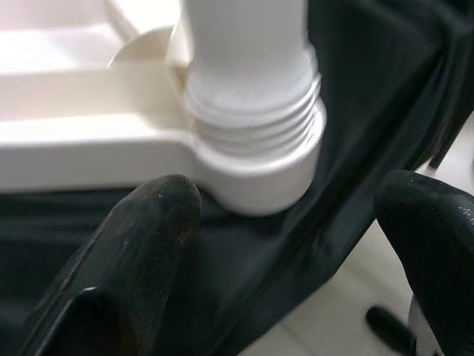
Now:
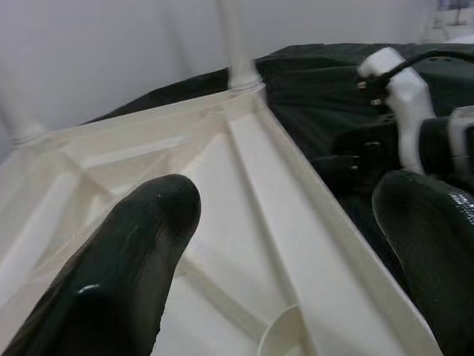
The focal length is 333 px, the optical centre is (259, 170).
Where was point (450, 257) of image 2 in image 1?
on the gripper
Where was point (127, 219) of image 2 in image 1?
on the gripper
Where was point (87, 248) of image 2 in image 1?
on the gripper
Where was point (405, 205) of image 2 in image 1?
on the gripper
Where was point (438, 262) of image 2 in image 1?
on the gripper
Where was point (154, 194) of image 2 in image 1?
on the gripper
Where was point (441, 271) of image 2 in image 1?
on the gripper
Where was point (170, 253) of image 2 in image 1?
on the gripper
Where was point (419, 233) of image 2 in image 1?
on the gripper
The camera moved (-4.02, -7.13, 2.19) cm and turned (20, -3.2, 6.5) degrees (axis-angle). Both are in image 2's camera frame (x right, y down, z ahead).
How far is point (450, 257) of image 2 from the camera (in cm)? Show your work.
Match in image 1: it moves with the camera, so can't triangulate
Depth by eye: about 6.9 cm
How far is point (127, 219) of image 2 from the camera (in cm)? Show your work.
Match in image 1: it moves with the camera, so can't triangulate
Depth by eye: about 6.8 cm
